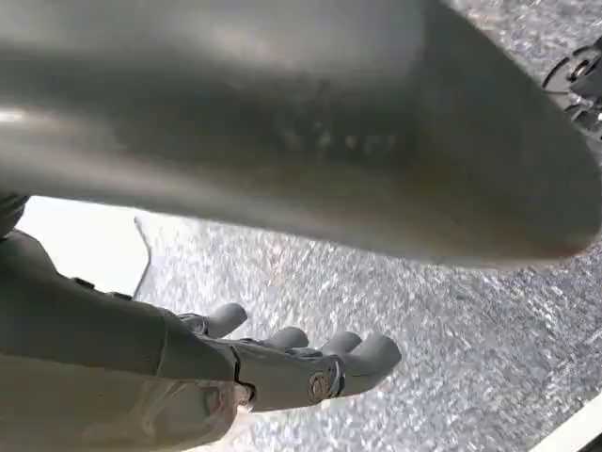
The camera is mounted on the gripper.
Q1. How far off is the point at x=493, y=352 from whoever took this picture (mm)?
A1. It's roughly 556 mm from the lens.

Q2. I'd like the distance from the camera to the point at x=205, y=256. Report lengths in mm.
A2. It's about 1069 mm away.

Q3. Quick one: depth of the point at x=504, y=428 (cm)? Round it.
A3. 53 cm.

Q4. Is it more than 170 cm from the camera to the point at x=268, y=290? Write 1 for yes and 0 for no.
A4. 0

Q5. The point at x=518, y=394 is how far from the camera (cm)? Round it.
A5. Roughly 53 cm from the viewpoint.

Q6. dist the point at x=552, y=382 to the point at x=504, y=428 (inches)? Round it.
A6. Approximately 4 in.

